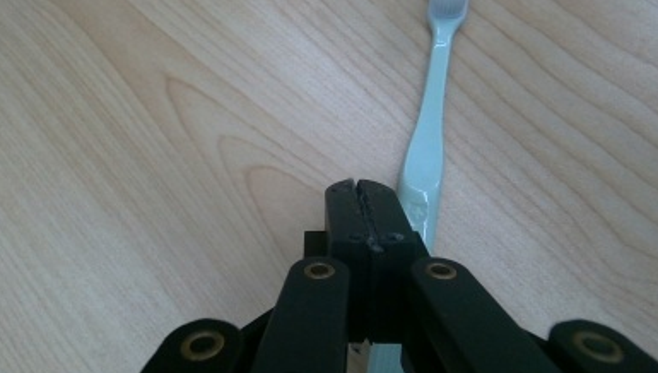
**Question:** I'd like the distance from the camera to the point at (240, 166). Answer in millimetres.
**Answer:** Looks like 121 mm.

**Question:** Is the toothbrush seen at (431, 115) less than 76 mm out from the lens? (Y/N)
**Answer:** N

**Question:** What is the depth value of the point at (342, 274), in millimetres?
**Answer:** Approximately 69 mm.

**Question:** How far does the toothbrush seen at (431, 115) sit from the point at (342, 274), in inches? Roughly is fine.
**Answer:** Best guess: 3 in.

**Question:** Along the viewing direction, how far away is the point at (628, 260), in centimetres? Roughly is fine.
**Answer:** I'd say 10 cm.

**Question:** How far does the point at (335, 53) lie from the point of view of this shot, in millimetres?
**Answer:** 127 mm.

